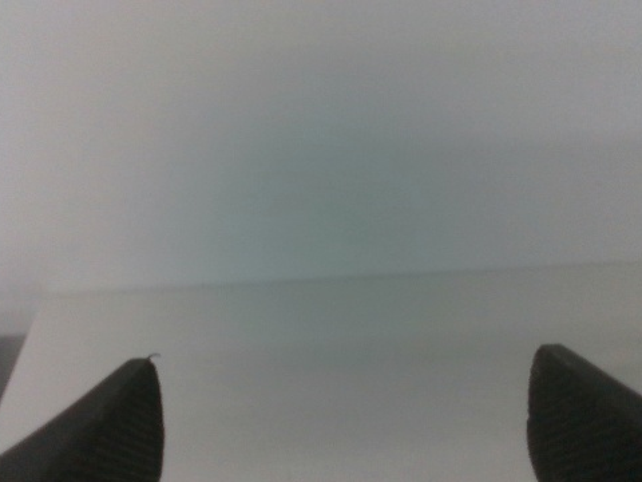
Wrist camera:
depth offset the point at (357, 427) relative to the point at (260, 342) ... -8.9 cm
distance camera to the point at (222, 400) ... 55.6 cm
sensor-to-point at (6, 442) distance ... 51.9 cm
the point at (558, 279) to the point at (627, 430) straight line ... 67.0 cm
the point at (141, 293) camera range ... 68.2 cm
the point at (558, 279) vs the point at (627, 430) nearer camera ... the point at (627, 430)
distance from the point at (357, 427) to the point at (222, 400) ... 12.6 cm
